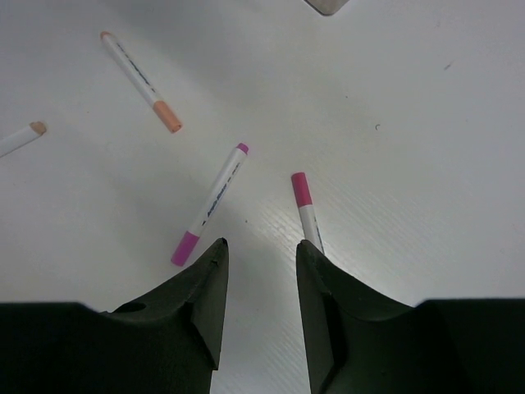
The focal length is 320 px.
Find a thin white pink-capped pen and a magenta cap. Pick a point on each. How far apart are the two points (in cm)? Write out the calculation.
Thin white pink-capped pen: pixel (235, 159), depth ~ 29.0 cm
Magenta cap: pixel (190, 240), depth ~ 27.9 cm
Gap across the image ~ 8.0 cm
Depth gap = 29.0 - 27.9 = 1.1 cm
Straight-line distance = sqrt(gap across the image**2 + depth gap**2) = sqrt(8.0**2 + 1.1**2) = 8.1 cm
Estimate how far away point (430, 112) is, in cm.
30.3
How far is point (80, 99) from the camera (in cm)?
30.6
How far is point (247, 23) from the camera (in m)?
0.32
